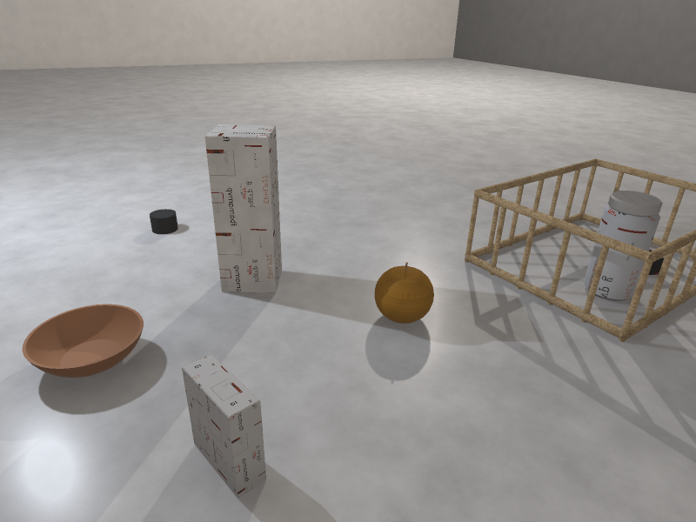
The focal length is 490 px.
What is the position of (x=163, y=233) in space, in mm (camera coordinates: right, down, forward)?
(-310, -46, 829)

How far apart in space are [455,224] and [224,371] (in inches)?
23.71

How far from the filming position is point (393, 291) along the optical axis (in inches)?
22.76

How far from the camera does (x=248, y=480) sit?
0.390 m

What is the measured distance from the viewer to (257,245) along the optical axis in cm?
63.6

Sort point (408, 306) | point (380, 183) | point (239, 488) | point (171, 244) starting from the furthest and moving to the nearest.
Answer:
point (380, 183), point (171, 244), point (408, 306), point (239, 488)

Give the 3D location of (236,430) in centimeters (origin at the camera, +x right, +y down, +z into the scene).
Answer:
(-8.2, 12.3, 36.0)

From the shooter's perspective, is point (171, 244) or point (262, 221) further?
point (171, 244)

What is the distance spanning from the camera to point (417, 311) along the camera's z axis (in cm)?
58.2

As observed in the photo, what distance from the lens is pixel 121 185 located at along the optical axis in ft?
3.418

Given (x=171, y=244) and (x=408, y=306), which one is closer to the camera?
(x=408, y=306)

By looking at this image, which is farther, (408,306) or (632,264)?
(632,264)

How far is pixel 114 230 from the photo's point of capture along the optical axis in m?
0.837

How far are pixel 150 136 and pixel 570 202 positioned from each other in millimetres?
1140

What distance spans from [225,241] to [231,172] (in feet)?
0.304

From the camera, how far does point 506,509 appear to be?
0.388 m

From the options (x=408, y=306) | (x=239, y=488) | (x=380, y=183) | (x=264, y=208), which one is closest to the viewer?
(x=239, y=488)

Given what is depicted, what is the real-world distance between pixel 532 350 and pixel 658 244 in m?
0.419

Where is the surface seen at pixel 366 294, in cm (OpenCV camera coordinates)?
(2.5, 4.6, 67.3)

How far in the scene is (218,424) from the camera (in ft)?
1.218

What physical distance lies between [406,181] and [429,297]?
574mm

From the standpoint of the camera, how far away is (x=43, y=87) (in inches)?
84.93

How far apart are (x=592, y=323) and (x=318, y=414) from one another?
0.366 m
